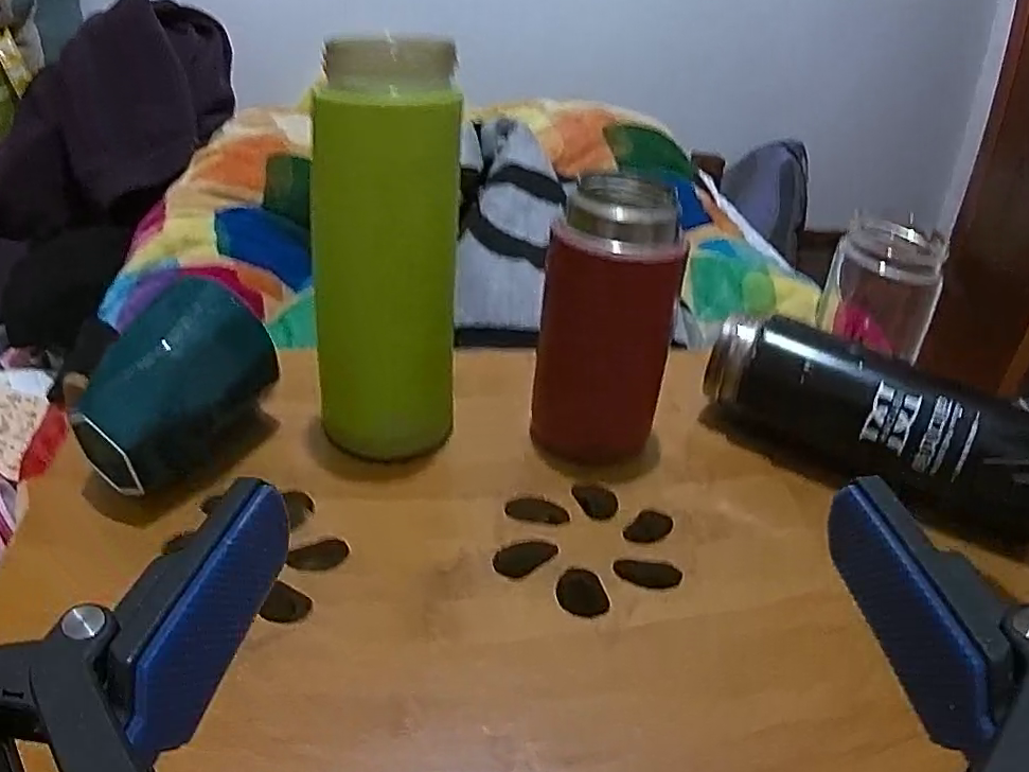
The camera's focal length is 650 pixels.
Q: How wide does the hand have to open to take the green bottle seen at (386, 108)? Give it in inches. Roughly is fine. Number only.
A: 2
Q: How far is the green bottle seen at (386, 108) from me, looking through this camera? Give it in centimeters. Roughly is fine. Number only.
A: 22
